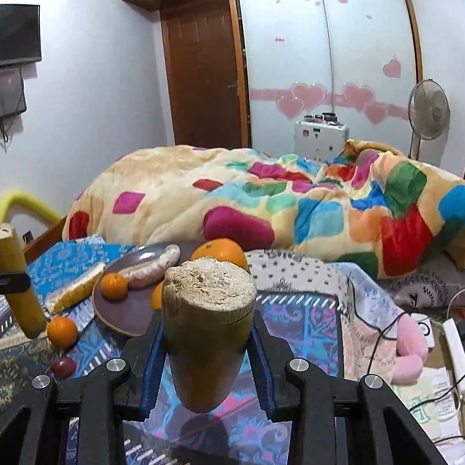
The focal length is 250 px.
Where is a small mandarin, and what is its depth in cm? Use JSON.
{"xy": [113, 286], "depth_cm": 28.3}
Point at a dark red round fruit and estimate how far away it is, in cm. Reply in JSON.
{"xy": [64, 366], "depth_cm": 20.4}
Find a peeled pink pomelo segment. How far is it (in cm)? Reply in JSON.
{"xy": [150, 266], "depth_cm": 31.5}
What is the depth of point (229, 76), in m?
2.07
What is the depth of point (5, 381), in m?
0.19
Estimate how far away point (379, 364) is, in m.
0.32
